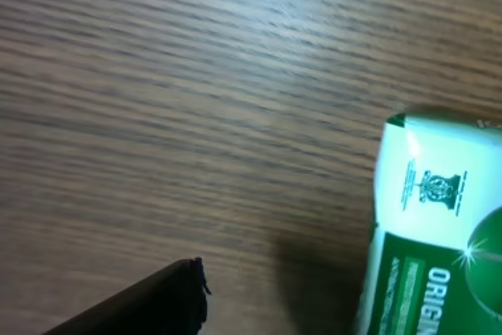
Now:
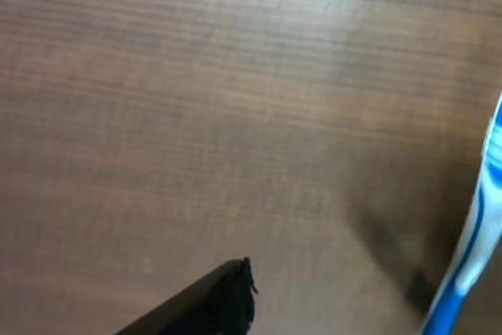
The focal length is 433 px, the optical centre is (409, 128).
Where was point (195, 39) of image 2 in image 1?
[352, 87]
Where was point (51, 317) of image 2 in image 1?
out of view
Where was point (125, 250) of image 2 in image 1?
hidden
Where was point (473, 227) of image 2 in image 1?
out of view
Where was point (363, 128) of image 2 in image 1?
out of view
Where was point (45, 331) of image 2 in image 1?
out of view
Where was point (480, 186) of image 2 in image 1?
out of view
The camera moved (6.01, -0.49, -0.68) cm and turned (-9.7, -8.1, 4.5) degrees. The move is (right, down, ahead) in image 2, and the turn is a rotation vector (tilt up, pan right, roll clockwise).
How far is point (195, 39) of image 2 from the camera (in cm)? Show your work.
Match in image 1: (352, 87)
Lens distortion: small
Corrected for the turn = (352, 87) rotated by (9.7, 8.1, -4.5) degrees = (407, 14)
Disparity in x = 407 - 195 = 212 px
Pixels from centre = 407 - 409 = -2 px
Depth = (focal length * move right - pixels from centre * move ahead) / disparity = (433 * 6.01 - (-2) * (-0.68)) / 212 = (2602.33 - 1.36) / 212 = 2600.97 / 212 = 12.3 cm
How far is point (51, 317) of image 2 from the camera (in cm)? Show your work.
Match in image 1: out of view, so can't triangulate
Depth ~ 18.1 cm
